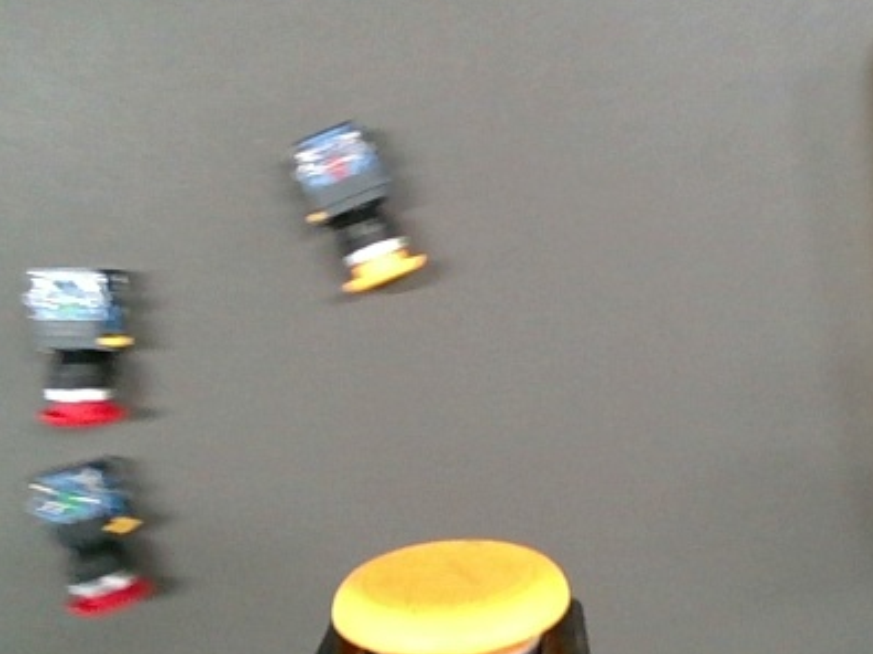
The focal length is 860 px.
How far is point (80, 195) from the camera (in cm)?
42.8
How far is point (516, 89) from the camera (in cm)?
43.3
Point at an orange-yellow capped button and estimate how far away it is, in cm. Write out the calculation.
Location: (449, 604)
Edges: (332, 604), (569, 604)
Apparent span = 569 - 332 = 237 px
Real span ≈ 4.0 cm
Depth = focal length · real span / apparent span = 860 · 4.0 / 237 = 14.5 cm
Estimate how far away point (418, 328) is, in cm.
45.1
